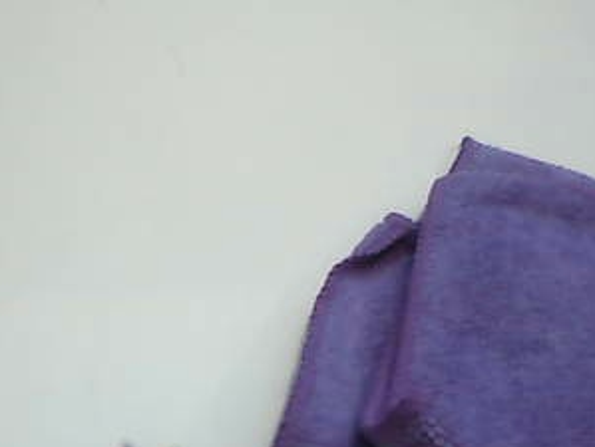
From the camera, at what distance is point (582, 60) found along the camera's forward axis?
0.39m

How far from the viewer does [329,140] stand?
0.33m

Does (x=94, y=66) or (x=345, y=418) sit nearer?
(x=345, y=418)

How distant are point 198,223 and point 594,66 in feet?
0.66

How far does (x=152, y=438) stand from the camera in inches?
9.18

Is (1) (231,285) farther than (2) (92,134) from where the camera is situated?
No

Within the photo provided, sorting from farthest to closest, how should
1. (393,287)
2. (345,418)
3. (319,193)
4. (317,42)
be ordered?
(317,42) > (319,193) > (393,287) > (345,418)

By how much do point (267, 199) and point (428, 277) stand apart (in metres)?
0.07

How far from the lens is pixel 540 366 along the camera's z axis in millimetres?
250

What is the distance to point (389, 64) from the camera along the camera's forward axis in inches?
14.75

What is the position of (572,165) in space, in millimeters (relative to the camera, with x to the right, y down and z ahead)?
(100, -22, 338)

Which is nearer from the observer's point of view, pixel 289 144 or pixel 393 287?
pixel 393 287

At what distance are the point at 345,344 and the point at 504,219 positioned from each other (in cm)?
7.8

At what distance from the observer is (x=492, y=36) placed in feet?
1.32

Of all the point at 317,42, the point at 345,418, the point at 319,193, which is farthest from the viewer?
the point at 317,42

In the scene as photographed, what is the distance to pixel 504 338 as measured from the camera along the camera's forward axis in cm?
25.5

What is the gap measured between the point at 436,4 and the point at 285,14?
2.91 inches

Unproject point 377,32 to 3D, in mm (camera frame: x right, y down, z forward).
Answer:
(35, -84, 393)

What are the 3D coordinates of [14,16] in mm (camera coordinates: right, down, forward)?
(-118, -86, 366)

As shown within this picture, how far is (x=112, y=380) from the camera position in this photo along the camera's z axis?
0.24 meters

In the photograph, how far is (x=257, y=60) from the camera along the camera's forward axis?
0.36 meters

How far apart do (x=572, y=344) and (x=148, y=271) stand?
4.81 inches

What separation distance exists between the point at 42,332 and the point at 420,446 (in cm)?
11.4
